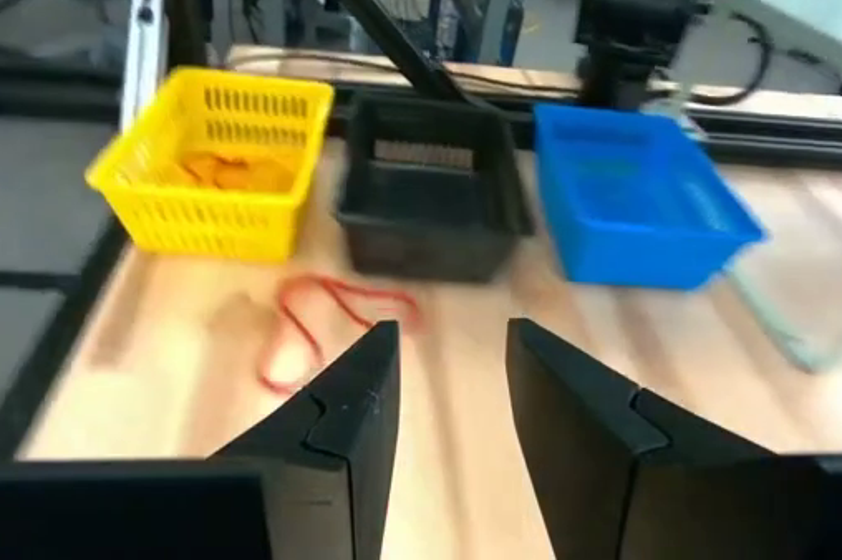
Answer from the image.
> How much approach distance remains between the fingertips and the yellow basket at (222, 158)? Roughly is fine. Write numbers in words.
Two hundred ninety-five millimetres
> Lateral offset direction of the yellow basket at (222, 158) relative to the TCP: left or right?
Left
